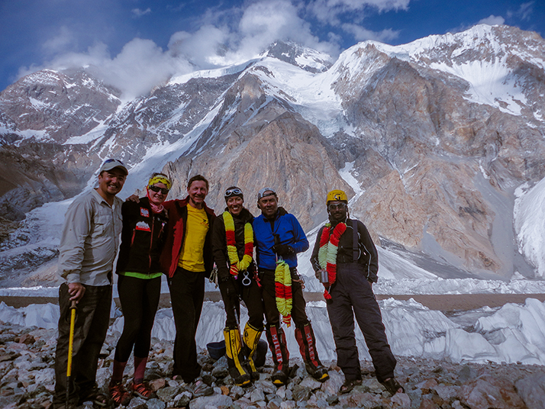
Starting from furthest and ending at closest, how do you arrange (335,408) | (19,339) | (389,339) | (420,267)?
(420,267) > (389,339) > (19,339) > (335,408)

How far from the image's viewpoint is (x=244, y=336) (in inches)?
151

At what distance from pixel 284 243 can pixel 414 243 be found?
1243 inches

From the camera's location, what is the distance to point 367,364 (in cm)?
521

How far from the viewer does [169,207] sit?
372cm

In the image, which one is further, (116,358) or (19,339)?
(19,339)

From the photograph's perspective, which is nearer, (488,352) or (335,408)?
(335,408)

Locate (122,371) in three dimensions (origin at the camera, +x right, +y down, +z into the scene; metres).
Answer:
(-1.66, 1.85, 3.16)

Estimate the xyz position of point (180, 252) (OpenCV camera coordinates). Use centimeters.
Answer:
(-117, 61, 362)

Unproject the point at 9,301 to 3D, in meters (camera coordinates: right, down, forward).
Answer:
(-17.59, 6.46, 19.03)

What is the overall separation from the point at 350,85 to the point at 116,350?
72.7 m

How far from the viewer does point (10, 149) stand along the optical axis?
6812 cm

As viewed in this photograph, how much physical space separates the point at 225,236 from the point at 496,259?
35373mm

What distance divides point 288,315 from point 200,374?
136 centimetres

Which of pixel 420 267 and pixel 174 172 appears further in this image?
pixel 174 172

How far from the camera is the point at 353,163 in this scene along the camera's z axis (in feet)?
166

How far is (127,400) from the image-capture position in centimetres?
299

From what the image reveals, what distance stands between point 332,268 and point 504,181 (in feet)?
156

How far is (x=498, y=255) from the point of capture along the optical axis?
100 ft

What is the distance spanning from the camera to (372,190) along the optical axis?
3647 centimetres

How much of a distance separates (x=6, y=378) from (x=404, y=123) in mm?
59182

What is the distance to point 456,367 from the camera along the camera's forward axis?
16.3 feet

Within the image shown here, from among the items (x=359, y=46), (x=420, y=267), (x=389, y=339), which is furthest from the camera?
(x=359, y=46)
